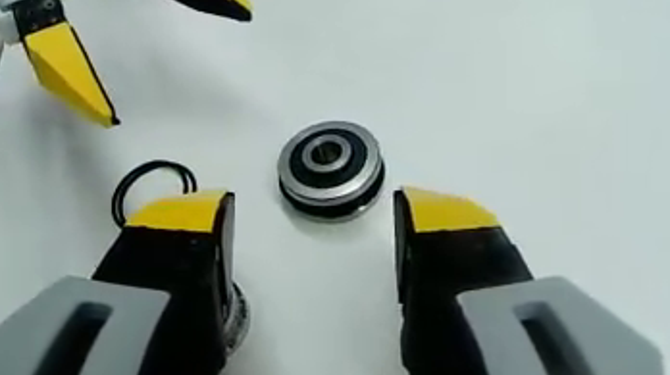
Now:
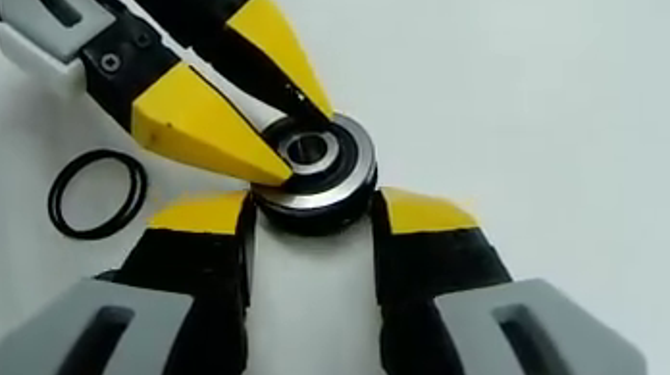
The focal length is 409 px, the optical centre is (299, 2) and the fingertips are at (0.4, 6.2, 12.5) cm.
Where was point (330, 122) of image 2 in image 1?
[344, 129]
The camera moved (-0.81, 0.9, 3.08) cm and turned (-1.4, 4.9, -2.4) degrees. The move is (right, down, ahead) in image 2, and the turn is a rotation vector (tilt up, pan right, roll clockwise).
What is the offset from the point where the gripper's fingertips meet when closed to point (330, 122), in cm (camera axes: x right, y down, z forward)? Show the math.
Same point in image 1: (344, 129)
Lens distortion: small
Without the rotation = (344, 129) rotated by (1.4, -4.9, 2.4) degrees = (304, 119)
Disparity in x = 304 - 330 = -26 px
Pixels from centre = 304 - 299 = 5 px
Depth = (focal length * move right - pixels from centre * move ahead) / disparity = (409 * (-0.81) - 5 * 3.08) / (-26) = (-331.29 - 15.4) / (-26) = -346.69 / (-26) = 13.3 cm
Right of the camera = (x - centre x) * depth / focal length = (330 - 299) * 13.3 / 409 = 1.0 cm
Down from the camera = (y - centre y) * depth / focal length = (122 - 2) * 13.3 / 409 = 3.9 cm
From the fingertips = (right, down, depth) - fingertips = (1.0, 3.9, 13.3) - (0.4, 6.2, 12.5) = (0.6, -2.3, 0.8) cm
Between the fingers? no
